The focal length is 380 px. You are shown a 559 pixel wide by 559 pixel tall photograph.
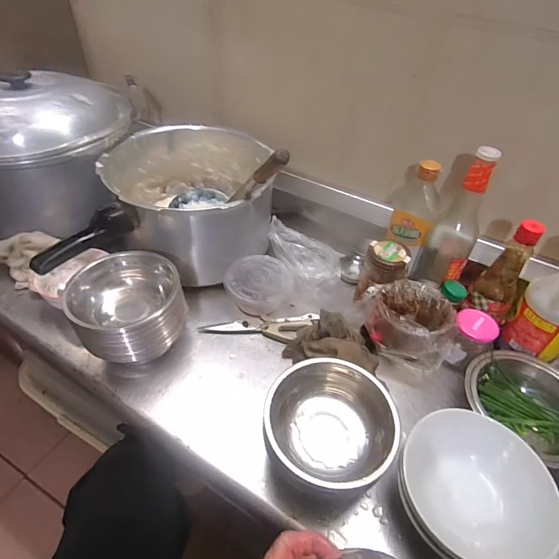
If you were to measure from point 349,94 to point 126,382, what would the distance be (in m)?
0.59

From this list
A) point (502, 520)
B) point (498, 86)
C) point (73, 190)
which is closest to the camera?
point (502, 520)

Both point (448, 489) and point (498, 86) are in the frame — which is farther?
point (498, 86)

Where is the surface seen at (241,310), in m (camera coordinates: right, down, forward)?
(-0.065, 0.053, 0.655)

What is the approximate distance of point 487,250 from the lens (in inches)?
24.66

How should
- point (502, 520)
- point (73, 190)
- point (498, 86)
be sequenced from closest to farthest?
point (502, 520) → point (498, 86) → point (73, 190)

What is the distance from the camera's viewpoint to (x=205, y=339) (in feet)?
2.01

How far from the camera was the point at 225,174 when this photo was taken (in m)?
0.83

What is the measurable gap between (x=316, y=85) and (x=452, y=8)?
0.751 ft

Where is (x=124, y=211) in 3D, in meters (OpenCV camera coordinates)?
(-0.230, -0.102, 0.567)

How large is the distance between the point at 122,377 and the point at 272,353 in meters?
0.23

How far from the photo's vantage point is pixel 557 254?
1.978 feet

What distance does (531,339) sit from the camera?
0.56 m

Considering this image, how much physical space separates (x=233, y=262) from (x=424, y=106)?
396mm

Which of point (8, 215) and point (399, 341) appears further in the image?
point (8, 215)

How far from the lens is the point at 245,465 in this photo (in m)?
0.48

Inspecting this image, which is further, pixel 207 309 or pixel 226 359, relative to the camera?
pixel 207 309

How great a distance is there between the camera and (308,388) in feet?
1.54

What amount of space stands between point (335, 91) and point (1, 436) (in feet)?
4.29

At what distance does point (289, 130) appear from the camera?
725 mm

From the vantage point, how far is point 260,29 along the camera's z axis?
0.65m

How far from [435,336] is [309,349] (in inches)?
6.97

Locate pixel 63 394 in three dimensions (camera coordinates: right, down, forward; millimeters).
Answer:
(-487, 259, 860)
